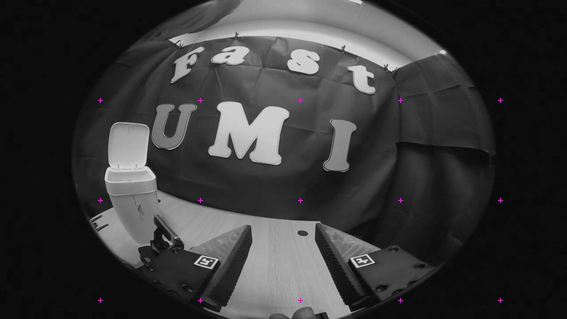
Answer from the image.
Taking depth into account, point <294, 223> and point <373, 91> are 112.2 centimetres apart.
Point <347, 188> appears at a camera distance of 78.0 centimetres.
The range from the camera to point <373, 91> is 74.5 centimetres.
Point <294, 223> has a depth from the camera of 74.7 centimetres.
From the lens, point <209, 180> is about 66.9 centimetres away.
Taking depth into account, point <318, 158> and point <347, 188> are 28.4 centimetres apart.
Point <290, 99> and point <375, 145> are 60.5 centimetres apart.
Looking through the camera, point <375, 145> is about 76.2 centimetres away.
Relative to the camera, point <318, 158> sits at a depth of 72.2 centimetres.
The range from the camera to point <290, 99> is 69.0 centimetres.
